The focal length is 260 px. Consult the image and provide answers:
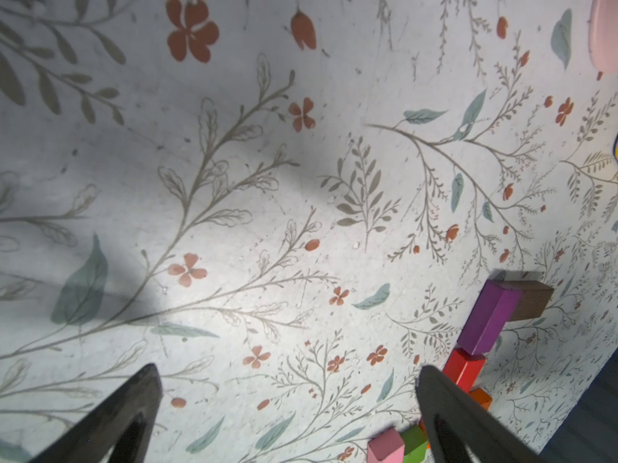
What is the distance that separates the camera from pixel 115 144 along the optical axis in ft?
0.259

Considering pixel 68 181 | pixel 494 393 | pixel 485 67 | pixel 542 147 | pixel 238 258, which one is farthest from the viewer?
pixel 494 393

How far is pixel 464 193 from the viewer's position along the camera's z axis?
169mm

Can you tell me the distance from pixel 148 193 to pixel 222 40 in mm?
54

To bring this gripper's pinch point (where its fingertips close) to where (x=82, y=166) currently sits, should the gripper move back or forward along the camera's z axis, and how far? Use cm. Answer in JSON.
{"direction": "back", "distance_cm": 1.8}

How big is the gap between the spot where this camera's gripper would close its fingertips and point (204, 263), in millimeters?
54

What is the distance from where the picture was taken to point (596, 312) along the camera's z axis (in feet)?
1.293

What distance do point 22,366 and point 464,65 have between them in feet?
0.732

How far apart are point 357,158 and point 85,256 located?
114 millimetres

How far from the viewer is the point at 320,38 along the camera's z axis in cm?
9.8

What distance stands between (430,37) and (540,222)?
188 millimetres

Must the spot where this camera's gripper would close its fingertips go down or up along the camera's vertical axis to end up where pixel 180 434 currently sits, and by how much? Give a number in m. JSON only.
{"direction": "down", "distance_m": 0.049}

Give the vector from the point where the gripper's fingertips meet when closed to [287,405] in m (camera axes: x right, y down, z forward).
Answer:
(-0.007, 0.051, 0.067)

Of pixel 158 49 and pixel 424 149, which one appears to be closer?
pixel 158 49

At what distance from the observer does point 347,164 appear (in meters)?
0.122

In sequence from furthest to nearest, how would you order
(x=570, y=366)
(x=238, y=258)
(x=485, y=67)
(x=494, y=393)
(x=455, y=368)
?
(x=570, y=366) > (x=494, y=393) > (x=455, y=368) > (x=485, y=67) > (x=238, y=258)

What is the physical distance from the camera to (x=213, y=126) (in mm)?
91

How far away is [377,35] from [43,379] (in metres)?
0.182

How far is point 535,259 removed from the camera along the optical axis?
0.812ft

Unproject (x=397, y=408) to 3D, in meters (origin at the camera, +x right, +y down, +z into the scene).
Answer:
(0.074, 0.141, 0.228)

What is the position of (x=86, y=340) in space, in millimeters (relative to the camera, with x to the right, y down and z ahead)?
(-86, 39, 94)

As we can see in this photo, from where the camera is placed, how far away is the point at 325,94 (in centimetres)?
10.6

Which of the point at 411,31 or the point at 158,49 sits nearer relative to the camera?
the point at 158,49

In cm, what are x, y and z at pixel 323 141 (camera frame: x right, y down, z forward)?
(0.6, -3.6, 11.2)

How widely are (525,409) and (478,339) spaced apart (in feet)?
1.025

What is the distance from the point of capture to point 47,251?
80 millimetres

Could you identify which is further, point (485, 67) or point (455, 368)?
point (455, 368)
